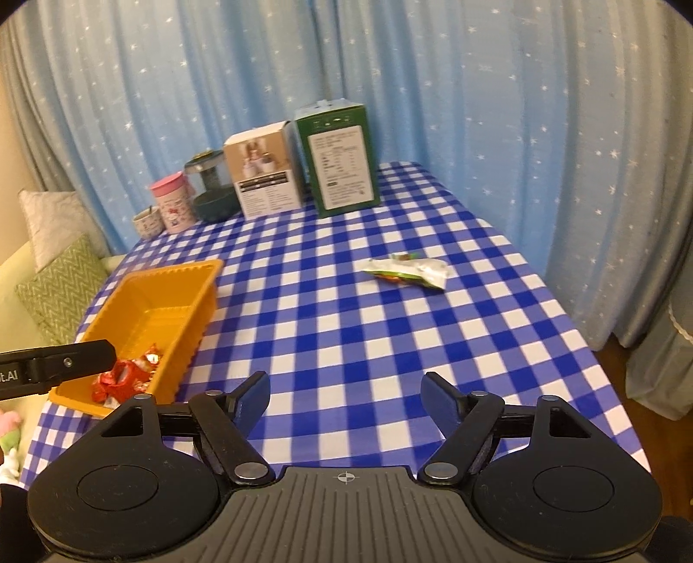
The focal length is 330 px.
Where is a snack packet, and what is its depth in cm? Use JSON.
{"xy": [408, 272], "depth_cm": 42.6}
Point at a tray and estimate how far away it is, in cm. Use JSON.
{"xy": [197, 312], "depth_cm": 39.9}
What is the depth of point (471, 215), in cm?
53.8
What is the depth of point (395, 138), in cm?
81.5
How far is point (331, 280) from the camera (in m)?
0.474
